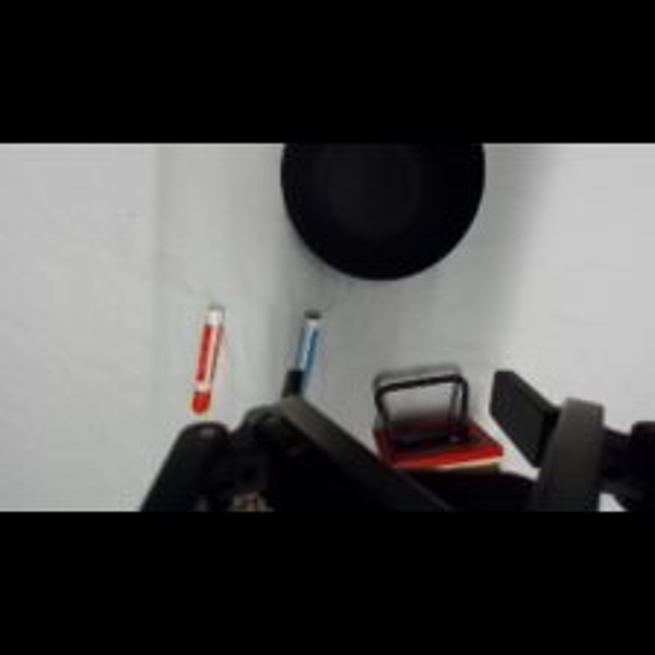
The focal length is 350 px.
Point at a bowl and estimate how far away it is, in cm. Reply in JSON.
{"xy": [384, 206], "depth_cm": 35.8}
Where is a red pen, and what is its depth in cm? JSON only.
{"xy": [209, 358], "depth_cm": 38.5}
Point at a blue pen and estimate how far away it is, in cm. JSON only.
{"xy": [308, 352], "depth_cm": 38.1}
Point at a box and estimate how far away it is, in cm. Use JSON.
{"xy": [434, 434], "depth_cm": 38.7}
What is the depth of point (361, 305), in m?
0.387
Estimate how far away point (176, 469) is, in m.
0.086
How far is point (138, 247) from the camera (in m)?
0.367
